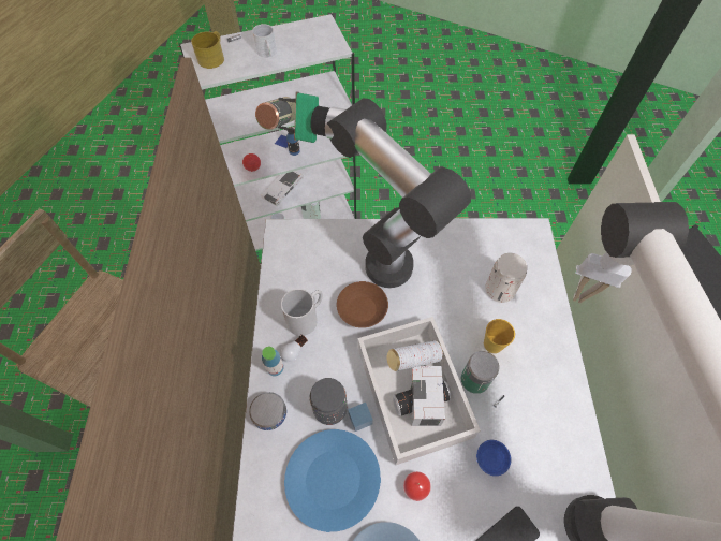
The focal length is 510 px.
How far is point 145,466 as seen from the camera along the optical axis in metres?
0.824

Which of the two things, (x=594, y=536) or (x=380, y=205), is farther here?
(x=380, y=205)

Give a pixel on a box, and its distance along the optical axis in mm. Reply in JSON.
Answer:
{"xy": [427, 396], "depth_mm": 1183}

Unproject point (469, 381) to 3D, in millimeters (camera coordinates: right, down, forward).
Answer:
(264, 268, 1215)

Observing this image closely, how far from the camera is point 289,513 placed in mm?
1129

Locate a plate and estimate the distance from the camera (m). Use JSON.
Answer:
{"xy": [332, 480], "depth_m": 1.159}

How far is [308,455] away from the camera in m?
1.181

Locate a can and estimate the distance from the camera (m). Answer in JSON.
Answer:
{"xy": [414, 355], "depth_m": 1.185}

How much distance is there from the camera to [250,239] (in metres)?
1.625

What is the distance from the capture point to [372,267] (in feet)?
4.610

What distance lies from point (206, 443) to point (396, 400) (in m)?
0.438

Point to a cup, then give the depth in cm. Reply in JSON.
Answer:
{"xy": [498, 335], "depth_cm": 132.6}

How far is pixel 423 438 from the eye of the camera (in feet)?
3.951

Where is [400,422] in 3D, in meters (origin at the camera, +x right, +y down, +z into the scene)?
(0.098, 0.367, 1.224)

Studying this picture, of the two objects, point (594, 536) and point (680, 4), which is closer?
point (594, 536)

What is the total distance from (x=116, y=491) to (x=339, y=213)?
81.75 inches

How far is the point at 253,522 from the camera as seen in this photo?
1.121m

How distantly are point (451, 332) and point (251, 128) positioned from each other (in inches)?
45.26

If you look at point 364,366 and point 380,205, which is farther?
point 380,205

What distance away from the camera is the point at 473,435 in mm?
1163

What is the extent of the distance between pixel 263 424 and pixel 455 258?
69.3 centimetres
